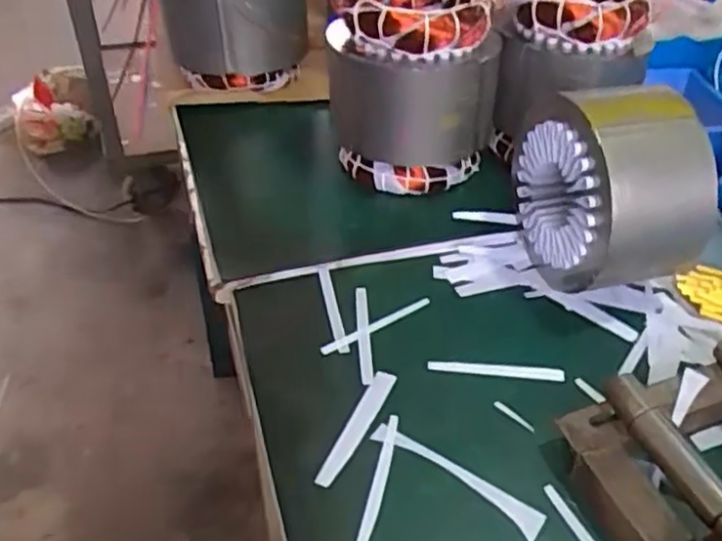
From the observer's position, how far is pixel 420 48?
1.897 ft

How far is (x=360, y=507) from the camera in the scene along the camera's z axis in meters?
0.427

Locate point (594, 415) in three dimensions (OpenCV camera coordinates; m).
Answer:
(0.149, 0.093, 0.439)

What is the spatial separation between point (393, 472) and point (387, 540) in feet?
0.156

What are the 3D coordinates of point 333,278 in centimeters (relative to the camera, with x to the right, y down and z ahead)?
(-2.1, 0.7, 58.3)

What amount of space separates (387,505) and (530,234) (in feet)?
0.869

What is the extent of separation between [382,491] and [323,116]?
483mm

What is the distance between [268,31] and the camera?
0.851 m

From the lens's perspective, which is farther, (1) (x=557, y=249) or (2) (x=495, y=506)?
(1) (x=557, y=249)

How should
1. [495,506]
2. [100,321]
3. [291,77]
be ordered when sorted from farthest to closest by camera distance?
[100,321], [291,77], [495,506]

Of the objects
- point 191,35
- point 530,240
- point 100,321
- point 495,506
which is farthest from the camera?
point 100,321

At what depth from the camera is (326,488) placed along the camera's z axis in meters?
0.439

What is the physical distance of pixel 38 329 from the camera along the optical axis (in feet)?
5.735

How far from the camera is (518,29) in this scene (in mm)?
638

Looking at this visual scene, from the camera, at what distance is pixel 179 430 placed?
1411 mm

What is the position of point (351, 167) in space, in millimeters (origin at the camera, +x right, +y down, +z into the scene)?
(-8, -99, 689)

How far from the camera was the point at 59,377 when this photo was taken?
159.8cm

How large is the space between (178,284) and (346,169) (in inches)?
44.54

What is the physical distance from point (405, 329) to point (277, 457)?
0.472 ft

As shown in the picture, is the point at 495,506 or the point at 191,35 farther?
the point at 191,35

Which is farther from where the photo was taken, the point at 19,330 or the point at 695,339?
the point at 19,330

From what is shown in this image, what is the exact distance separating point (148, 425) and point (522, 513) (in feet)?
3.733

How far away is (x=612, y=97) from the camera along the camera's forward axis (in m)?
0.507
